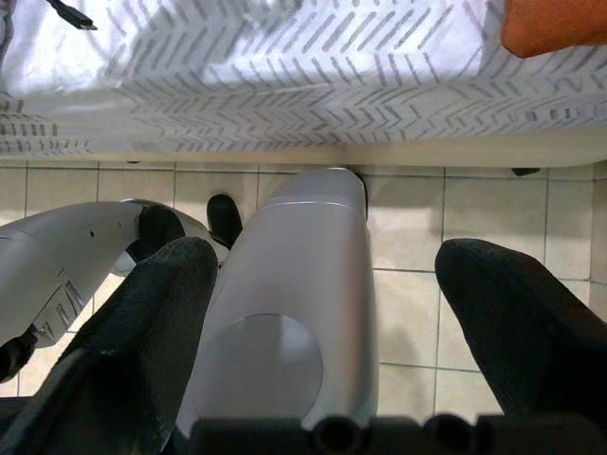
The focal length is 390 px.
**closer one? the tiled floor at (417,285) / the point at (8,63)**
The point at (8,63) is nearer the lens.

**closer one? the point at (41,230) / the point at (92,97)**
The point at (41,230) is nearer the lens.

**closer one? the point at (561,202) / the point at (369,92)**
The point at (369,92) is nearer the lens.

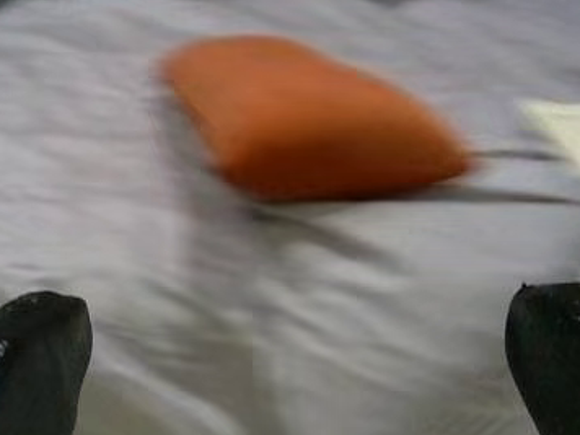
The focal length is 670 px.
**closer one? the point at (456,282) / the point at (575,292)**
The point at (575,292) is nearer the lens.

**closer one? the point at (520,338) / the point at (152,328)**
The point at (520,338) is nearer the lens.

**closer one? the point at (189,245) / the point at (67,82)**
The point at (189,245) is nearer the lens.

